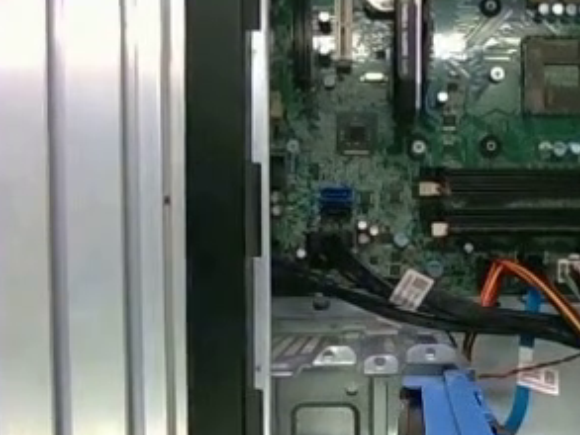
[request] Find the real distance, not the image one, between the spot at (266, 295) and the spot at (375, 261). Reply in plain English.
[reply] The vector from the spot at (266, 295) to the spot at (375, 261) has a length of 15.2 centimeters.
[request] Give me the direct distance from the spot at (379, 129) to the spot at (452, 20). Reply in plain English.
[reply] The spot at (379, 129) and the spot at (452, 20) sit about 7.0 centimeters from each other.
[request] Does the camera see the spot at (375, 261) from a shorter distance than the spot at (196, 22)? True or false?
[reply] false
